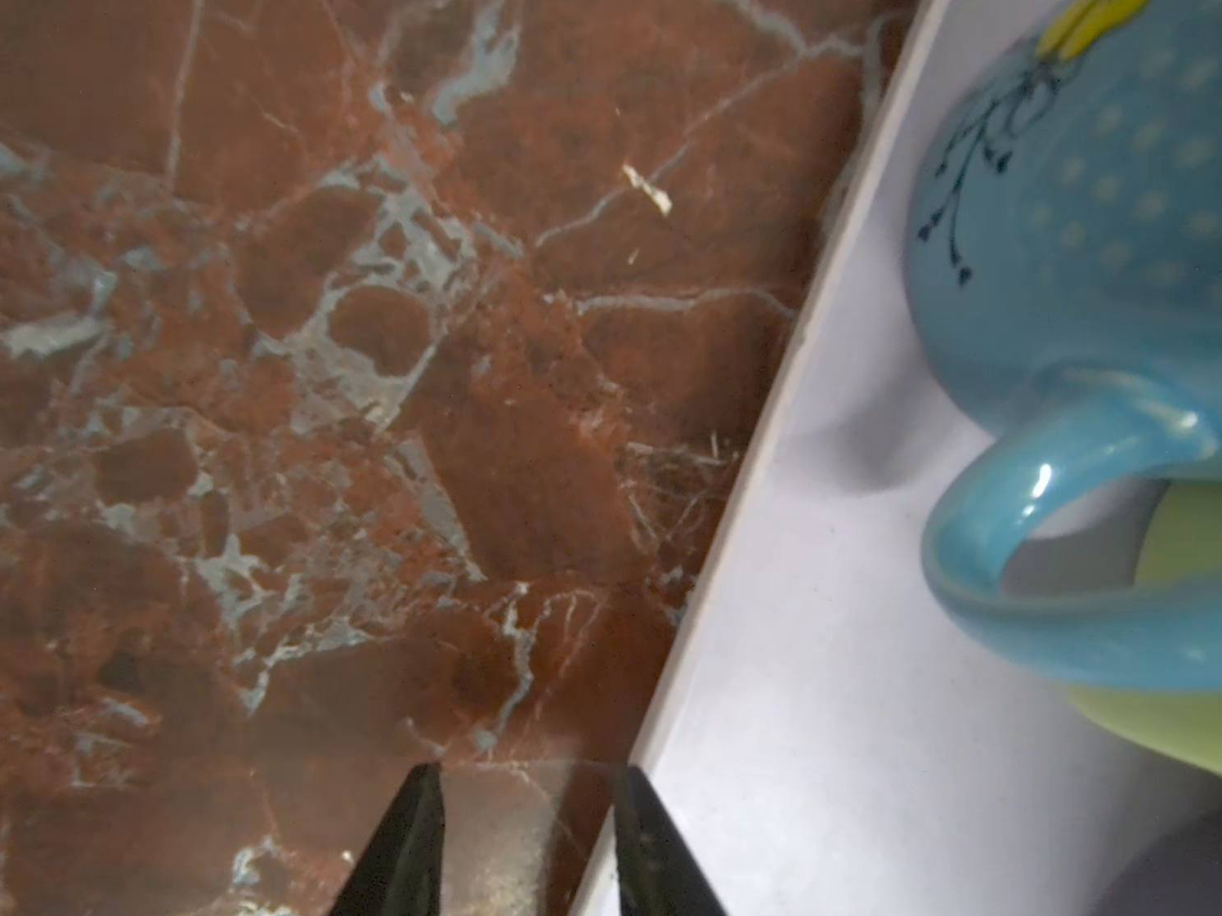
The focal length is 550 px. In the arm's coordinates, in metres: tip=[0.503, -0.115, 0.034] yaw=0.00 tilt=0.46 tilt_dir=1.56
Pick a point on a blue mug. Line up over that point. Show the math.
Blue mug: at (1153, 212)
Spot straight below the gripper: (529, 746)
Gap right in the picture ≈ 0.084 m
Gap up in the picture ≈ 0.085 m
Picture right, in the arm's axes = (cos(yaw), sin(yaw)) = (cos(0.00), sin(0.00)) = (1.000, 0.000)
Picture up, in the arm's axes = (-sin(yaw), cos(yaw)) = (0.000, 1.000)
Move = gap right × picture right + gap up × picture up = 0.084 × (1.000, 0.000) + 0.085 × (0.000, 1.000) = (0.084, 0.085) m
New position = tip + move = (0.503, -0.115) + (0.084, 0.085) = (0.587, -0.030) m
Length of the move = √(0.084² + 0.085²) = 0.120 m
Lined up before moving (within 0.02 m)? 0.120 ≥ 0.02, so no
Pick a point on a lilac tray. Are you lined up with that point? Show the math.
Lilac tray: at (814, 763)
Spot straight below the gripper: (529, 746)
Gap right in the picture ≈ 0.059 m
Gap up in the picture ≈ -0.004 m
Picture right, in the arm's axes = (cos(yaw), sin(yaw)) = (cos(0.00), sin(0.00)) = (1.000, 0.000)
Picture up, in the arm's axes = (-sin(yaw), cos(yaw)) = (0.000, 1.000)
Move = gap right × picture right + gap up × picture up = 0.059 × (1.000, 0.000) + (-0.004) × (0.000, 1.000) = (0.059, -0.004) m
New position = tip + move = (0.503, -0.115) + (0.059, -0.004) = (0.562, -0.119) m
Length of the move = √(0.059² + (-0.004)²) = 0.059 m
Lined up (within 0.02 m)? 0.059 ≥ 0.02, so no
